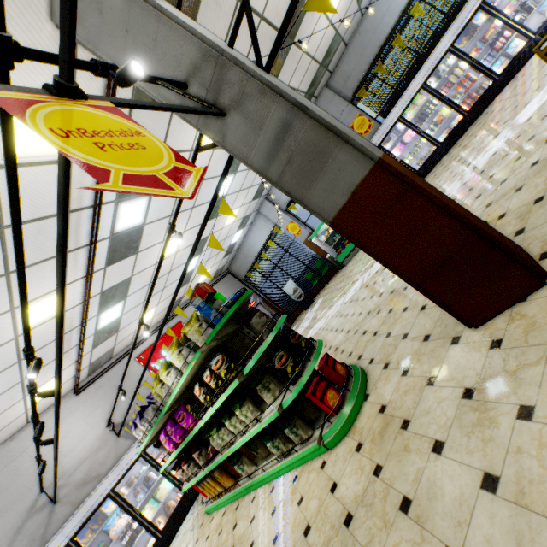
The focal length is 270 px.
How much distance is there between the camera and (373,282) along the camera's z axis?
6.39 m

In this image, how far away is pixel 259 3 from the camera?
494cm

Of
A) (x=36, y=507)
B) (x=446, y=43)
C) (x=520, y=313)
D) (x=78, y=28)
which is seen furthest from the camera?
(x=446, y=43)

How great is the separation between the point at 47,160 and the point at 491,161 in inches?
273

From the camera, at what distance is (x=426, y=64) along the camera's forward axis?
326 inches

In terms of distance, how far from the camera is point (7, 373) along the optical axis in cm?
556

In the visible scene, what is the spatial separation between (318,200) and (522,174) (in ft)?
9.95

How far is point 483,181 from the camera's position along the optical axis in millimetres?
4520

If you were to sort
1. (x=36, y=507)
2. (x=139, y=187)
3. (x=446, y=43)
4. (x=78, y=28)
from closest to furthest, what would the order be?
1. (x=139, y=187)
2. (x=78, y=28)
3. (x=36, y=507)
4. (x=446, y=43)

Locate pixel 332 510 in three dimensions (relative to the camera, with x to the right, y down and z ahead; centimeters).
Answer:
(53, 213, 245)

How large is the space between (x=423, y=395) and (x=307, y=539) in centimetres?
169

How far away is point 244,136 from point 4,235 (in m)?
3.69

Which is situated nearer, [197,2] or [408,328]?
[408,328]

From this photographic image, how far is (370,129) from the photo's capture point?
33.9 feet

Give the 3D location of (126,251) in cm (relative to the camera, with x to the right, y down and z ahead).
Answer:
(-342, -51, 639)

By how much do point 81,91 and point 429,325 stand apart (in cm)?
352

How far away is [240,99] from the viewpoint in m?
2.34

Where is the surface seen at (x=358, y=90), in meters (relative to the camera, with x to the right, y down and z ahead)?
(3.13, -6.75, 10.06)

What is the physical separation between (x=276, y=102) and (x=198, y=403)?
4.36 m

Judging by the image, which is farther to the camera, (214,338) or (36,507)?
(36,507)

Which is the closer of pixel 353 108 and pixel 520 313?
pixel 520 313

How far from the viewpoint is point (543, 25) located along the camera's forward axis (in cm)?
711

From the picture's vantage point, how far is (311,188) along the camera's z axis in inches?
95.3
